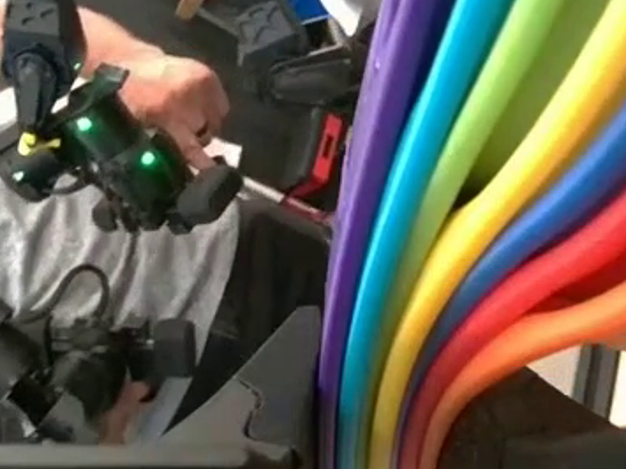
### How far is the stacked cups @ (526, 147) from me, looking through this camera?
around 0.056 m

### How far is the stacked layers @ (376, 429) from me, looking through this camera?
around 0.078 m

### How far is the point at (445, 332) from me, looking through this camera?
around 0.070 m

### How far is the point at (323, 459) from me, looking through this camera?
around 0.083 m

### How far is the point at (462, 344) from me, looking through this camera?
around 0.068 m

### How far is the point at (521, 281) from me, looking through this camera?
around 0.061 m

